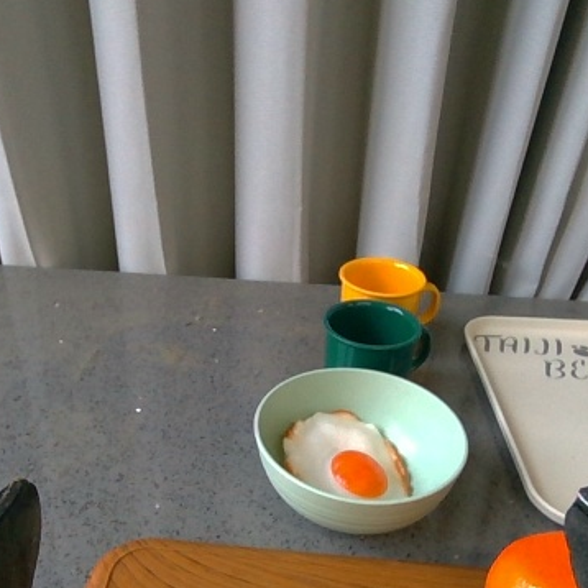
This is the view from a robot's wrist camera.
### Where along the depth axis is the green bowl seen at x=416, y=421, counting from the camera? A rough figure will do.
From where the picture was taken, the green bowl seen at x=416, y=421 is about 44cm away.

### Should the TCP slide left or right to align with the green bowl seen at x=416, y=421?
With respect to the fingers, the green bowl seen at x=416, y=421 is located on the right.

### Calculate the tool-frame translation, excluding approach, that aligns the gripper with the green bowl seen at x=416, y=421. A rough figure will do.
In gripper coordinates, pointing the fingers straight at the green bowl seen at x=416, y=421 calls for a shift of 11cm to the right and 18cm down.

